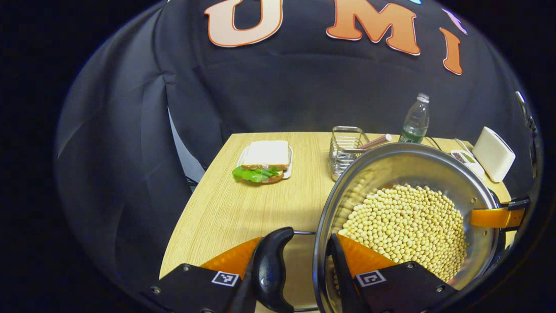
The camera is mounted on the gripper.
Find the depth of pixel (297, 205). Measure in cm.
29.7 centimetres

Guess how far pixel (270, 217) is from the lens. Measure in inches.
11.0 inches

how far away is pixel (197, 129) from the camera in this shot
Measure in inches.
26.7 inches

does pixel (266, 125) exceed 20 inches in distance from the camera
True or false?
true

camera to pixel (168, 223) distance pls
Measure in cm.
57.6 centimetres

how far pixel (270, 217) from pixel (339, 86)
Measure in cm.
50.1 centimetres

